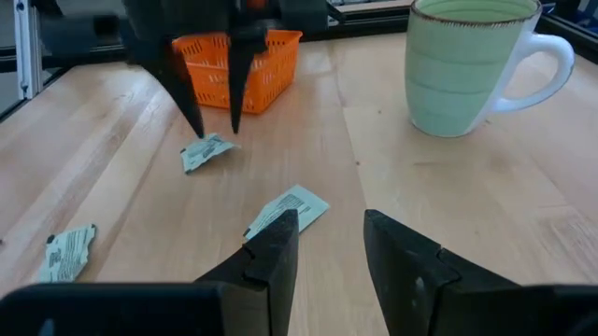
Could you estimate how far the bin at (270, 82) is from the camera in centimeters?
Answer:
32.2
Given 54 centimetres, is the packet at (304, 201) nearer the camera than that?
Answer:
yep
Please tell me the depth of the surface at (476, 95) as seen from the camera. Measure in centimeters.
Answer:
23.2
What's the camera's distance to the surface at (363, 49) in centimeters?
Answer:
44.5
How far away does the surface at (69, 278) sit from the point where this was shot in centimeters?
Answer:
19.6
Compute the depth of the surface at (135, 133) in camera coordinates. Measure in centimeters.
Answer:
32.6
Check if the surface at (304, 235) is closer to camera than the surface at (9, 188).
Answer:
yep
